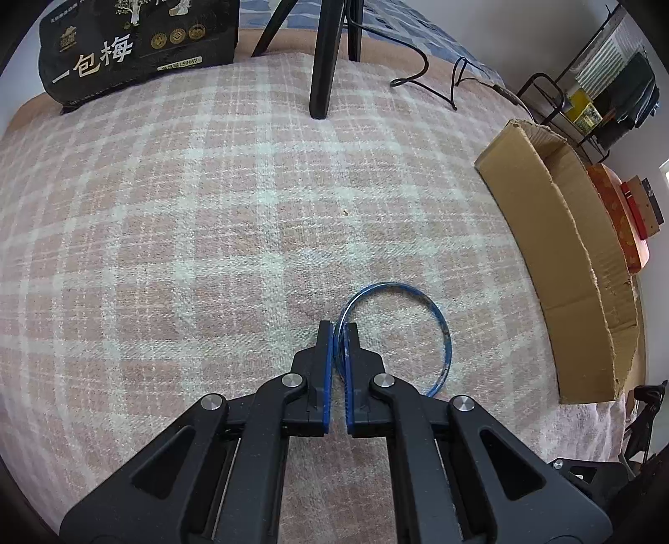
What distance is the tripod at x=324, y=55 from the camera at? Report lengths in inches.

Roughly 6.0 inches from the viewpoint.

How far from the camera would you say pixel x=367, y=375 is? Report lengths in inches.

Roughly 3.4 inches from the viewpoint.

Find the distance between pixel x=210, y=134 and the camera. Report lengths in inches.

Estimated at 5.9 inches.

Need the farther of pixel x=316, y=113 and pixel x=355, y=240 from the camera.

The farther one is pixel x=316, y=113.

Find the depth of pixel x=135, y=272. Report lengths in inches.

The camera is 4.2 inches from pixel x=135, y=272.

